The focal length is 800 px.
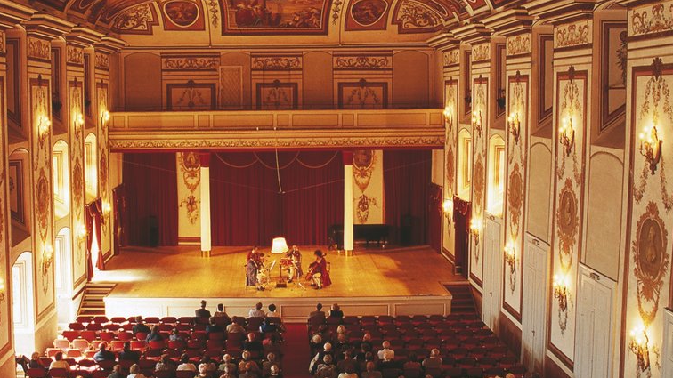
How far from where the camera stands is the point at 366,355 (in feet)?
55.5

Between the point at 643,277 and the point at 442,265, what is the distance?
48.5ft

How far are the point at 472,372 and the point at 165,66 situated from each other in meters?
18.7

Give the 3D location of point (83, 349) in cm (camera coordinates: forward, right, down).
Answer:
(1850, -597, 380)

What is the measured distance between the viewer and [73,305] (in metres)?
22.9

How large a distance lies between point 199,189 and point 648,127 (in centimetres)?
2093

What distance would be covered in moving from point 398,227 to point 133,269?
1073 cm

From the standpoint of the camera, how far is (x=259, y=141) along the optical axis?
28.3m

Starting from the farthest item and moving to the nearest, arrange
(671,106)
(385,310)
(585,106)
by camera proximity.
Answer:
(385,310), (585,106), (671,106)

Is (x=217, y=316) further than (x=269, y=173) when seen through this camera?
No

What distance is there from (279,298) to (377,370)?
772 centimetres

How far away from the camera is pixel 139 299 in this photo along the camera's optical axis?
2322 centimetres

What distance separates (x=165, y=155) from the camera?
31099 millimetres

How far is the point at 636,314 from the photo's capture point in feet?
43.8

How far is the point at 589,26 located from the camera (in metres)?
15.5

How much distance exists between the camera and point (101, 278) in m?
25.7

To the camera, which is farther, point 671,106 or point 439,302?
point 439,302

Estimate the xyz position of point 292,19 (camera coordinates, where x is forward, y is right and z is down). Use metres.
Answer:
(29.41, -1.64, -6.31)

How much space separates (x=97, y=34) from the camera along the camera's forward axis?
23834 mm

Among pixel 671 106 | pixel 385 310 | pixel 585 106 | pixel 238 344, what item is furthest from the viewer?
pixel 385 310

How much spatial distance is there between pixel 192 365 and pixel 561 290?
25.7 feet

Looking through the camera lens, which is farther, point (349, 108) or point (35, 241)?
point (349, 108)

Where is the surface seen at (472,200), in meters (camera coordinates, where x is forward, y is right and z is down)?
(24.46, 4.12, 0.35)
